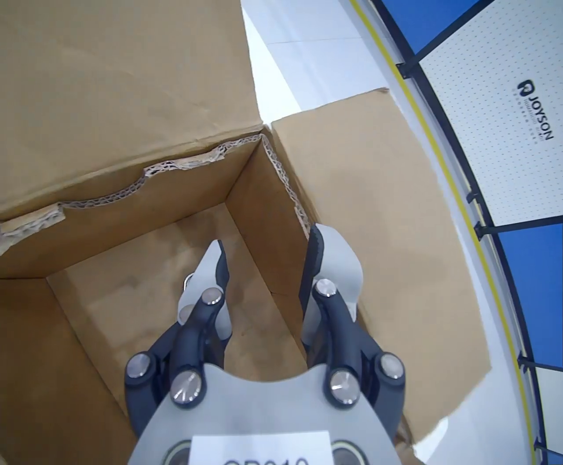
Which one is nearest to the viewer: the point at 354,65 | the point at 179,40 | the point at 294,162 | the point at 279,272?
the point at 179,40

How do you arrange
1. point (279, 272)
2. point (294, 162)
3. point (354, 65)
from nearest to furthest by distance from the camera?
point (294, 162), point (279, 272), point (354, 65)

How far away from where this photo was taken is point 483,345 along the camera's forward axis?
21.0cm

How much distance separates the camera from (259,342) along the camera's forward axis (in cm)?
28.4

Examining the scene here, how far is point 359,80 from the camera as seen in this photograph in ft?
4.74

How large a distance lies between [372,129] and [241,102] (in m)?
0.12

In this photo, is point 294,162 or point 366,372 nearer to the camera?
point 366,372

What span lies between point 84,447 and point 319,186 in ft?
0.92

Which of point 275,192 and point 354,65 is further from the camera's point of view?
point 354,65

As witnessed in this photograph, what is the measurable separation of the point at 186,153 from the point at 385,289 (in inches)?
7.20

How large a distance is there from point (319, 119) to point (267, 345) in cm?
27.6

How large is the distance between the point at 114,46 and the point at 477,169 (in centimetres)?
228.8

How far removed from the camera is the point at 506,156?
1.42 m

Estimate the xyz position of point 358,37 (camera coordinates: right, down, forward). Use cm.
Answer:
(60.8, -150.3, 152.1)

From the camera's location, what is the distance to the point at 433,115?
1.72 metres

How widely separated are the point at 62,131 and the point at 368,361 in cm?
16.4

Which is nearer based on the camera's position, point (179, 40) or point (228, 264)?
point (179, 40)

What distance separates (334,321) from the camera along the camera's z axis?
7.5cm

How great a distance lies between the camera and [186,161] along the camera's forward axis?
0.440 feet

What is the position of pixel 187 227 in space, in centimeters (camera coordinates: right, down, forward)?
(-11.5, -0.5, 26.6)

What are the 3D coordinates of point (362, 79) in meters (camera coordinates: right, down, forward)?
(0.595, -1.095, 1.457)

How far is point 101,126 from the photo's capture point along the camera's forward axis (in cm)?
10.2

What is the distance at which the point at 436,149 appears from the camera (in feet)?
5.54
